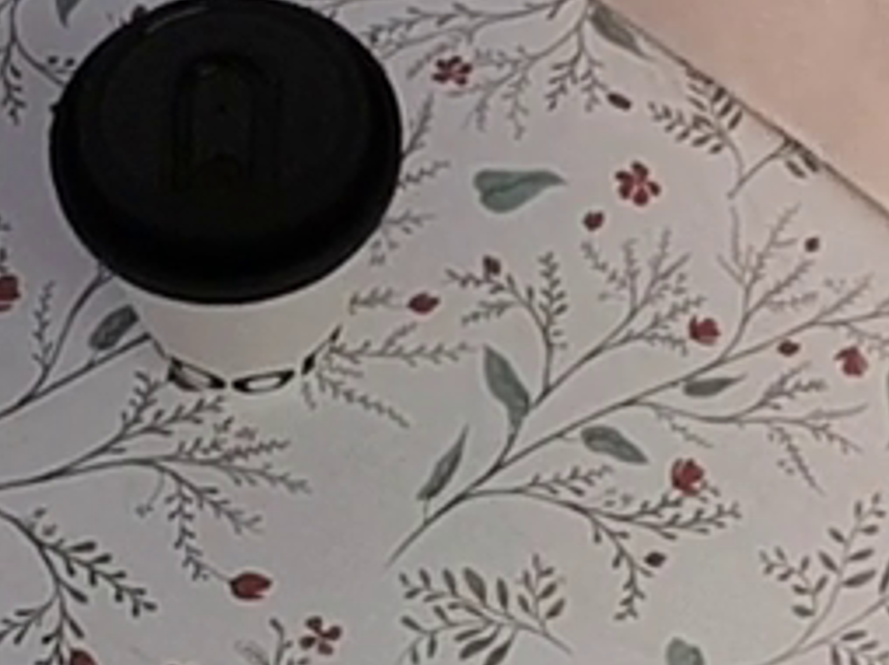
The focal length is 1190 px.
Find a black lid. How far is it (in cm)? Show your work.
Location: (225, 141)
Opposite edges: (50, 148), (400, 148)
Span in the image = 400 - 50 = 350 px
True span: about 8.7 cm
Depth = focal length * true span / span in the image = 1190 * 8.7 / 350 = 29.6 cm
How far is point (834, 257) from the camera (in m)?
0.41
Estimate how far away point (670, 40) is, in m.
0.45
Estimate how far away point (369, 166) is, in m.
0.29
